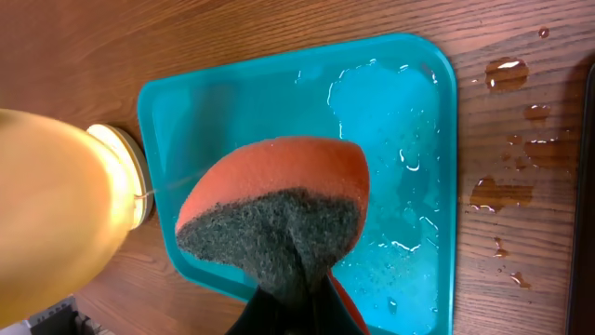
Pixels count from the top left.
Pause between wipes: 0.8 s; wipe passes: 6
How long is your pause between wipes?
The pause between wipes is 0.8 s.
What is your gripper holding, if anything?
It is holding a soft orange and dark grey item that looks like a sponge.
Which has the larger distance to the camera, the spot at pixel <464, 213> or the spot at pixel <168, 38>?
spot at pixel <168, 38>
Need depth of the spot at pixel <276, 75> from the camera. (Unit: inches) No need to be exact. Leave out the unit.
12
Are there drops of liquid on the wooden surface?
Yes, on the right side.
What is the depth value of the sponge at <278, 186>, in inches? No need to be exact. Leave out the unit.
3
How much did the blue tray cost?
I can't tell from the photo.
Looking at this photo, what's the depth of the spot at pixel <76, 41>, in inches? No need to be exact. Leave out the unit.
20
